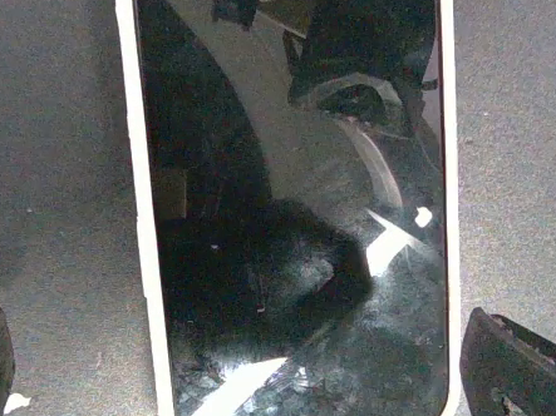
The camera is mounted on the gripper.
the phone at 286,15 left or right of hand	right
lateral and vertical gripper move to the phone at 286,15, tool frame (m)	right by 0.011, up by 0.055
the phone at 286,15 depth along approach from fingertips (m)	0.045
